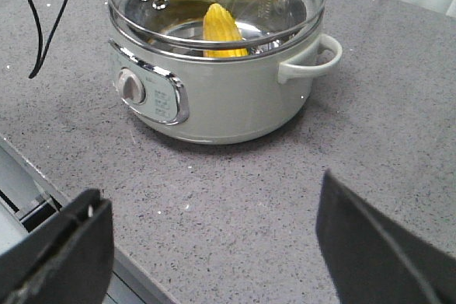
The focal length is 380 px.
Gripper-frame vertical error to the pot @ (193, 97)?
Down by 1.9 in
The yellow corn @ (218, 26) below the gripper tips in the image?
No
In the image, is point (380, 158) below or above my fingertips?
Above
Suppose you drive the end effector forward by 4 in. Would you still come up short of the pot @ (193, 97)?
Yes
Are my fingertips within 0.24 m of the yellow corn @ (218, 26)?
No
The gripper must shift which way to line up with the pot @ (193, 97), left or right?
Left
